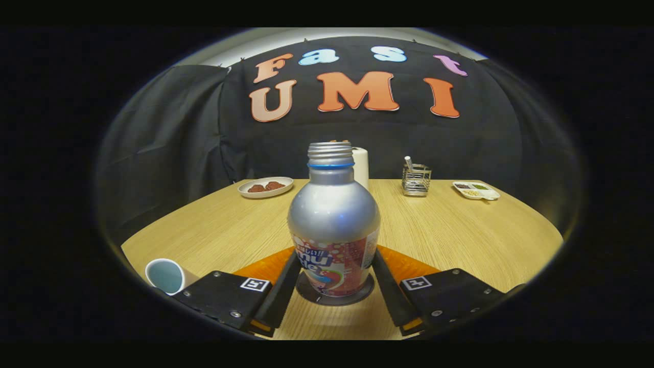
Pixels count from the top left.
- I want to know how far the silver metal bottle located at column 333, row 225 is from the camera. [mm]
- 96mm
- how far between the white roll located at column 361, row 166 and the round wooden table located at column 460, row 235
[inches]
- 14.9in
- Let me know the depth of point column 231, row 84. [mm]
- 805mm
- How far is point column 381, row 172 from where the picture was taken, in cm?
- 81.4cm
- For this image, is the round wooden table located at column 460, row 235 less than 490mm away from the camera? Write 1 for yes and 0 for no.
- 1
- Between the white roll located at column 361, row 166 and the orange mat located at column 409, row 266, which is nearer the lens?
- The orange mat
